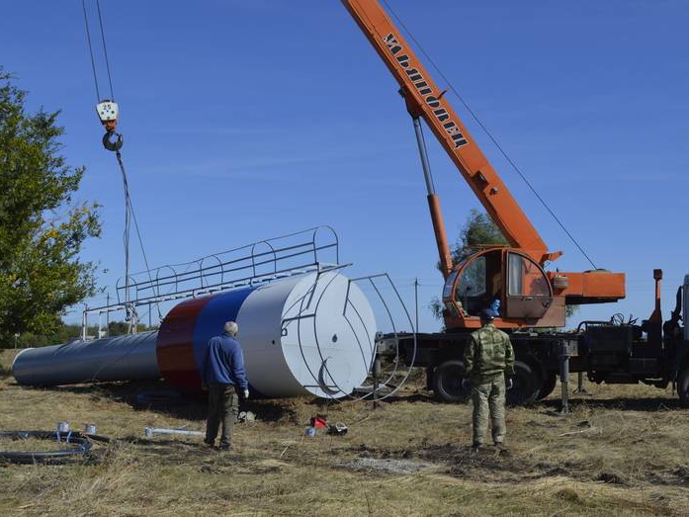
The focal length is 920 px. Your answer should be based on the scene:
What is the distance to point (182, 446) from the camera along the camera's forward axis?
42.3 ft

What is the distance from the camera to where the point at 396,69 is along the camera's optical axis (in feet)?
67.9

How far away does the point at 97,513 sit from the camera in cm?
818

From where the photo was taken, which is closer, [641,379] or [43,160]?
[641,379]

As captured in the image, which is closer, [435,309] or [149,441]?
[149,441]

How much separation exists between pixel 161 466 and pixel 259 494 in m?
2.08

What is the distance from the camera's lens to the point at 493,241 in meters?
36.0

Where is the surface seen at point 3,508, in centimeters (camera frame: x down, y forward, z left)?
(227, 844, 309)

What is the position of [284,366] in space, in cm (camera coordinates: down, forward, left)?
(190, 1629, 106)

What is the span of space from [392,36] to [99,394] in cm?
1045

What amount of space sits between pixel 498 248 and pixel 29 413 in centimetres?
978

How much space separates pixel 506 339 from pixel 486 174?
8293mm

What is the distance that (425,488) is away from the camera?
30.9 ft

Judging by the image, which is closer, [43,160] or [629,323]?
[629,323]

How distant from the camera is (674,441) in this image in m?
13.1

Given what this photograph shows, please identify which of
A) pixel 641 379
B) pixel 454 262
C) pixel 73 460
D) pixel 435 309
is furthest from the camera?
pixel 435 309

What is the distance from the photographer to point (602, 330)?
18536 millimetres

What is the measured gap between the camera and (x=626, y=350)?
1843 centimetres

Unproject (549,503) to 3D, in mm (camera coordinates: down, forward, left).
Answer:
(2305, 8663, -1924)

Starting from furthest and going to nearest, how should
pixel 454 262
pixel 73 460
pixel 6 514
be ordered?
1. pixel 454 262
2. pixel 73 460
3. pixel 6 514

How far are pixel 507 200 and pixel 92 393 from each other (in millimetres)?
10293

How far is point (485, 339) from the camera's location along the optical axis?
502 inches

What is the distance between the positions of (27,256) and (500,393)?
16350 mm
